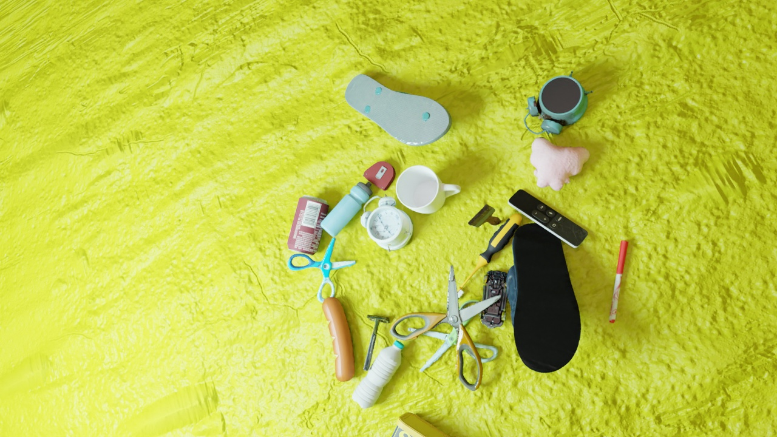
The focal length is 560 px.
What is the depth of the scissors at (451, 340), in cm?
101.9
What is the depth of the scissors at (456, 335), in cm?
100.5
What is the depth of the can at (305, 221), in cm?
112.8
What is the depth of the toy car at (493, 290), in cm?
100.0
